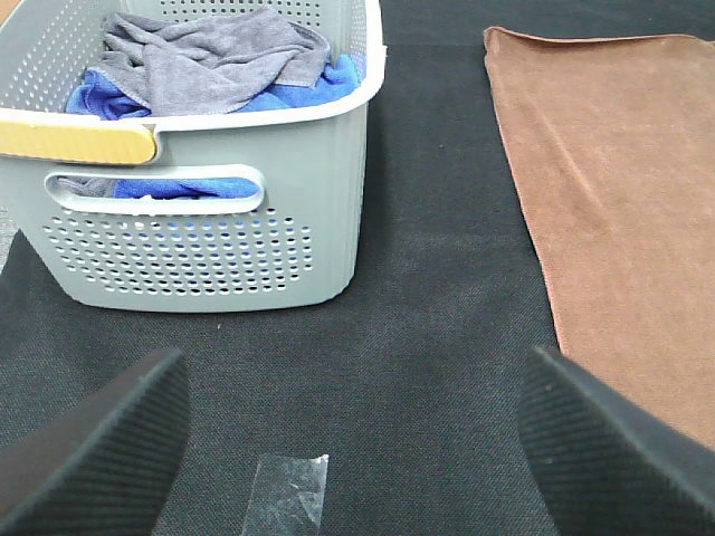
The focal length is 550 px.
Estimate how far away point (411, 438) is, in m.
0.37
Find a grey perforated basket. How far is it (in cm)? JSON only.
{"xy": [279, 248], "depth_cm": 36.8}
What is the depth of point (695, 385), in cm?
39.4
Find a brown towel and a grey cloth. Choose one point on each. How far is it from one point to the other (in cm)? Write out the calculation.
Brown towel: pixel (607, 120), depth ≈ 60.3 cm
Grey cloth: pixel (202, 66), depth ≈ 53.2 cm
Difference in the image plane ≈ 42.1 cm
Depth difference = 60.3 - 53.2 = 7.1 cm
Total distance = √(difference in the image plane² + depth difference²) = √(42.1² + 7.1²) = 42.7 cm
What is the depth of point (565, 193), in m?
0.53
